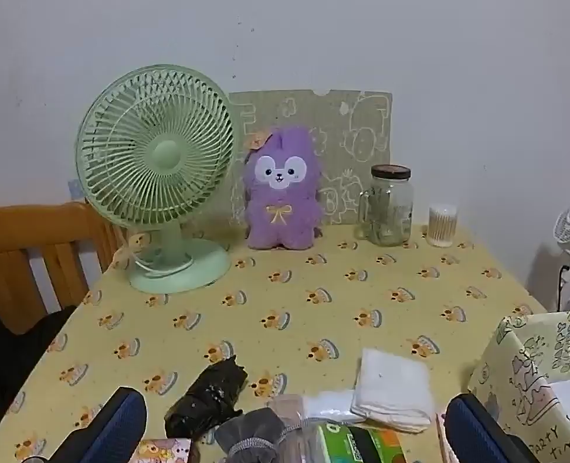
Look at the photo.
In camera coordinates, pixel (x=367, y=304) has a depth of 0.45m.
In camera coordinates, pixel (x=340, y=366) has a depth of 0.35m.
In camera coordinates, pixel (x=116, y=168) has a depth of 0.40m.
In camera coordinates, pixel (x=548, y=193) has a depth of 0.72m.
